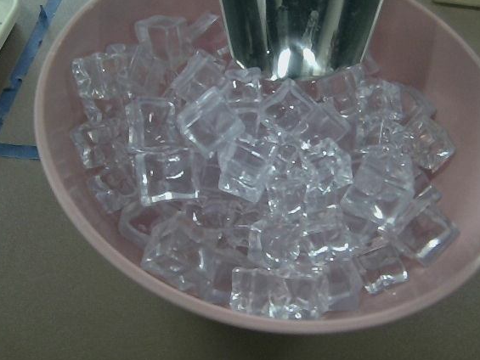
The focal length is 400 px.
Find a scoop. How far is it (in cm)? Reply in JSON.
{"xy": [300, 14], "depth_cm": 14.2}
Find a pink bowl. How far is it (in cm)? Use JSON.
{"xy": [419, 53], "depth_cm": 21.9}
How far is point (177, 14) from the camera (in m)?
0.23
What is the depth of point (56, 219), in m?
0.23
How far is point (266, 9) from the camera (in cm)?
14.1
